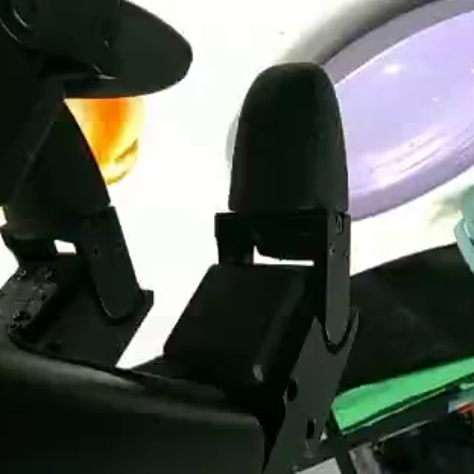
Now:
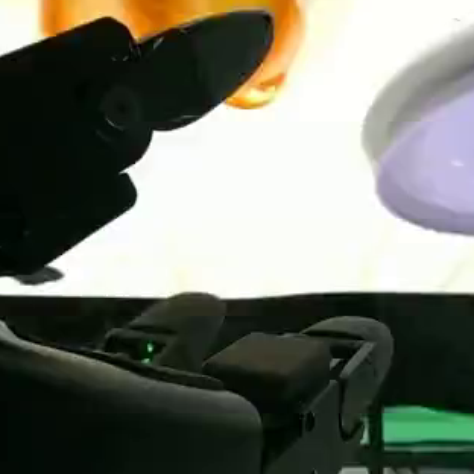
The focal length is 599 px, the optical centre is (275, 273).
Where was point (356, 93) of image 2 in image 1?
[216, 129]
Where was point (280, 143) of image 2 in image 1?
[157, 198]
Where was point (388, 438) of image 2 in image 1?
[343, 424]
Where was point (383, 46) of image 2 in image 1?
[230, 78]
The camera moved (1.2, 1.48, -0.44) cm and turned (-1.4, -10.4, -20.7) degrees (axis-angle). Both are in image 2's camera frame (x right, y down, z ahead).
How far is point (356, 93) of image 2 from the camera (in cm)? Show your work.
Match in image 1: (216, 129)
Lens distortion: small
Corrected for the turn = (216, 129) rotated by (1.4, 10.4, 20.7) degrees = (381, 121)
Disparity in y = 121 − 93 = 28 px
Pixels from centre = 121 − 273 = -152 px
Depth = (focal length × move down − pixels from centre × move ahead) / disparity = (599 × 1.48 − (-152) × (-0.44)) / 28 = (886.52 − 66.88) / 28 = 819.64 / 28 = 29.3 cm
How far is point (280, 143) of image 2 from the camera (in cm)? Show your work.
Match in image 1: (157, 198)
Lens distortion: small
Corrected for the turn = (157, 198) rotated by (1.4, 10.4, 20.7) degrees = (301, 167)
Disparity in y = 167 − 143 = 24 px
Pixels from centre = 167 − 273 = -106 px
Depth = (focal length × move down − pixels from centre × move ahead) / disparity = (599 × 1.48 − (-106) × (-0.44)) / 24 = (886.52 − 46.64) / 24 = 839.88 / 24 = 35.0 cm
